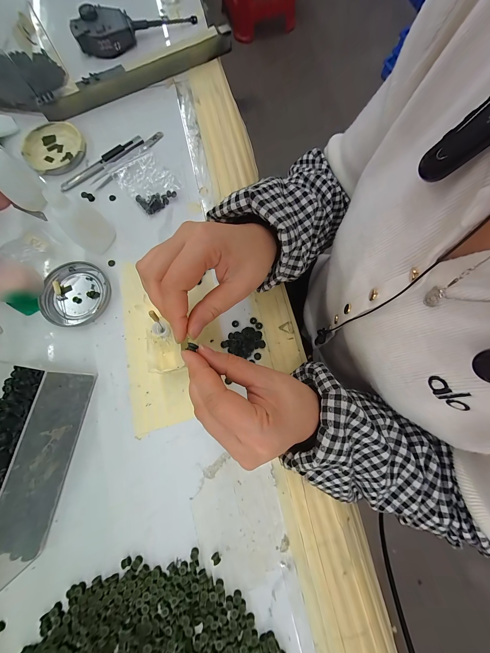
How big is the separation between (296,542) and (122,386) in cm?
23.8

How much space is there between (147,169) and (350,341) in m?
0.34

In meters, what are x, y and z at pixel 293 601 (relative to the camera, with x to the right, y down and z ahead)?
(0.046, 0.258, 0.217)

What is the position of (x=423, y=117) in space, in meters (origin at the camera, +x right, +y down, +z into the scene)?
(0.128, -0.150, 0.167)

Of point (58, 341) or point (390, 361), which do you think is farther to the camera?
point (58, 341)

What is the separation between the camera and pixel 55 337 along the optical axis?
270 mm

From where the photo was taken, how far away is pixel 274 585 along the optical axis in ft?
0.73

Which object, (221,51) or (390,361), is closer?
(390,361)

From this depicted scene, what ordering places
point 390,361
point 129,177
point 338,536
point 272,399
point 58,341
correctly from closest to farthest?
1. point 272,399
2. point 390,361
3. point 338,536
4. point 58,341
5. point 129,177

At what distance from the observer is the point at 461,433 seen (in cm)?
16.2

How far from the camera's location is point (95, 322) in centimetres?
27.5

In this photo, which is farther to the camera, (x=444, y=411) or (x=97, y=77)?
(x=97, y=77)

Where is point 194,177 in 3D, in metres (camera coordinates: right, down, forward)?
(-0.070, -0.206, 0.320)

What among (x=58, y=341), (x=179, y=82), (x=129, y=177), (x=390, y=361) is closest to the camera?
(x=390, y=361)

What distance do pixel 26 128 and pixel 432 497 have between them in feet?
2.21

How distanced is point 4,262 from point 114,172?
172mm

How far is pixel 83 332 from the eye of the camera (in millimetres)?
272

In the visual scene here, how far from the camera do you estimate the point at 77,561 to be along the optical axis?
223 millimetres

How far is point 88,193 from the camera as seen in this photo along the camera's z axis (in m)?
0.31

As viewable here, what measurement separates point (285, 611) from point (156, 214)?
0.45 metres

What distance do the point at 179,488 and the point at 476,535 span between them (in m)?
0.28

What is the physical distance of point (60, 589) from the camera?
0.715 ft

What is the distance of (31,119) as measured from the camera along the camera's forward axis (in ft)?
1.12
